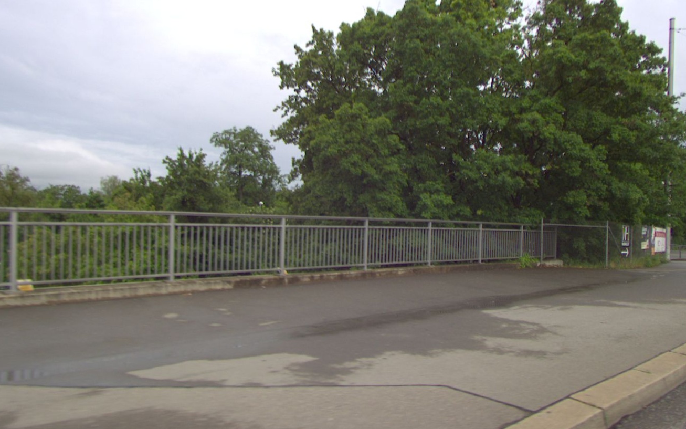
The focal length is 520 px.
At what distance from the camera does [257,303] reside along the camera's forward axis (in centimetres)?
795

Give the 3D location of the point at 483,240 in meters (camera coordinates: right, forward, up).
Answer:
(4.73, 17.87, -0.84)

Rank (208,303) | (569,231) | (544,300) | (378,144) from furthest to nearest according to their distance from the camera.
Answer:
1. (569,231)
2. (378,144)
3. (544,300)
4. (208,303)

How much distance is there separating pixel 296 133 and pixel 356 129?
608 cm

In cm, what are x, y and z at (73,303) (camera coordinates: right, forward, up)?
(-387, 732, -123)

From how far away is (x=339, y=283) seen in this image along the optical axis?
1059 cm

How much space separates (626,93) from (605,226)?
4.57 m

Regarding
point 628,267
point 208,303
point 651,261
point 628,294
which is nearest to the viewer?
point 208,303

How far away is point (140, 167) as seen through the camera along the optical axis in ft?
117

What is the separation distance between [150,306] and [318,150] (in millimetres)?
10359

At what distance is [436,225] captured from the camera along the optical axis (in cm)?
1646

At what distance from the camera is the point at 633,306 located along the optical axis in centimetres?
855

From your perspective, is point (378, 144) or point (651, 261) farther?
point (651, 261)

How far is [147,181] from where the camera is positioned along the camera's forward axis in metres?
36.4

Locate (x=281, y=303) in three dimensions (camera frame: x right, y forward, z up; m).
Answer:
(-0.95, 8.03, -1.32)

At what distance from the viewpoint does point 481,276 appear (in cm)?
1253

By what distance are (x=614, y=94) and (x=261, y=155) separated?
58347mm

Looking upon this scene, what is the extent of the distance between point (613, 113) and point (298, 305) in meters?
14.4

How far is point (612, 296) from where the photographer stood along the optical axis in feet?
32.2

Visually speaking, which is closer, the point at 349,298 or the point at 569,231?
the point at 349,298

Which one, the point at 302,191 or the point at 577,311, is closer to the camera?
the point at 577,311

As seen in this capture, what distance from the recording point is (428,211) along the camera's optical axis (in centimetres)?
1569

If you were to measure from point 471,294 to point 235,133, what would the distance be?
216 feet
